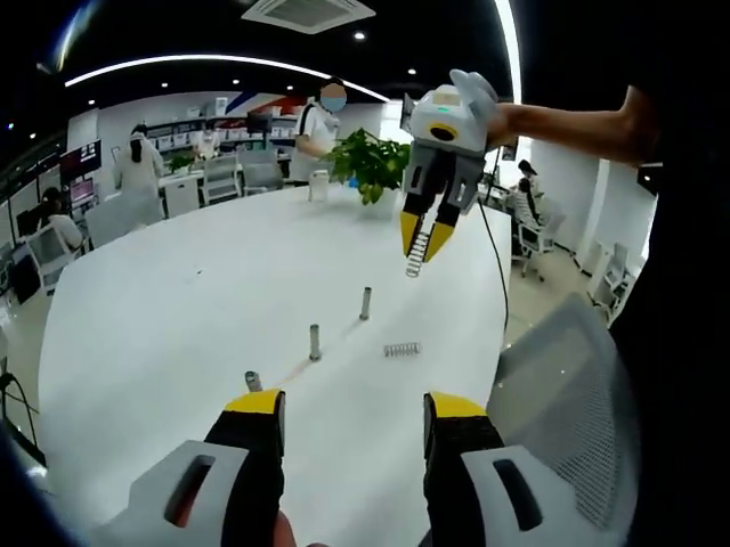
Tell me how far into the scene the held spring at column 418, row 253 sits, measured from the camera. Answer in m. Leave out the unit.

0.253

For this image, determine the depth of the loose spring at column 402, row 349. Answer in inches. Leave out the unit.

13.4

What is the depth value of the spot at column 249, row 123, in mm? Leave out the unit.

3106

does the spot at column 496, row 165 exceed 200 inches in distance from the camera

nope

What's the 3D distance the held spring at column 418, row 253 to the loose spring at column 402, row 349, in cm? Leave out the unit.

15.4

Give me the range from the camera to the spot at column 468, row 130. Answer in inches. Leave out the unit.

6.3

